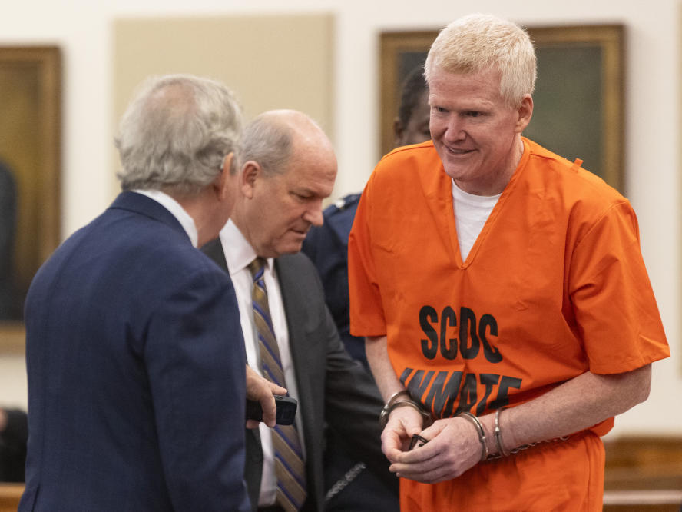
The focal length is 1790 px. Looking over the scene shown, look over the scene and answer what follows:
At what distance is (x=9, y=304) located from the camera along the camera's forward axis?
11.7m

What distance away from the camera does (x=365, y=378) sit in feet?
18.7

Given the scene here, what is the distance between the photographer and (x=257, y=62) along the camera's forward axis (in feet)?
37.9

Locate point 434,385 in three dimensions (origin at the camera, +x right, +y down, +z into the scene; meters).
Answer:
(0.22, 0.31, 4.25)

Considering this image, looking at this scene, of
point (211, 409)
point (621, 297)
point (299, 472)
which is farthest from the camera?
point (299, 472)

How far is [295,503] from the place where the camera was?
5.06 m

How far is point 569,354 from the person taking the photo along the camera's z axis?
4040 millimetres

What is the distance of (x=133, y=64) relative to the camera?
38.3 feet

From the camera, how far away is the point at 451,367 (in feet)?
13.9

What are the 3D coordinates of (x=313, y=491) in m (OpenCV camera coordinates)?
(-0.08, 0.68, 5.14)

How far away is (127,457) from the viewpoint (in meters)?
3.29

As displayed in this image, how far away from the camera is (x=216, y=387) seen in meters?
3.23

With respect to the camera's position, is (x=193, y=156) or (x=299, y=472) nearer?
(x=193, y=156)

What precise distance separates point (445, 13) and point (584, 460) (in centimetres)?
756

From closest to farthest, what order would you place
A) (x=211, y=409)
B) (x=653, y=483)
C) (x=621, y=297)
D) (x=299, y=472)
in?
(x=211, y=409)
(x=621, y=297)
(x=299, y=472)
(x=653, y=483)

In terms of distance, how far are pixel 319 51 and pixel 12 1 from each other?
6.99ft

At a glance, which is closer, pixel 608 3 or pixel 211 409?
pixel 211 409

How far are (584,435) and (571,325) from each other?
0.30 metres

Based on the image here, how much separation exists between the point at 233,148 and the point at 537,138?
25.7ft

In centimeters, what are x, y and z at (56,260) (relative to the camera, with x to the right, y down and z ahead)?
(-55, 1, 349)

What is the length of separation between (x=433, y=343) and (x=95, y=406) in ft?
3.98

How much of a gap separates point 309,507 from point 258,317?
578 millimetres

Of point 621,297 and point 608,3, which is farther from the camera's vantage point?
point 608,3
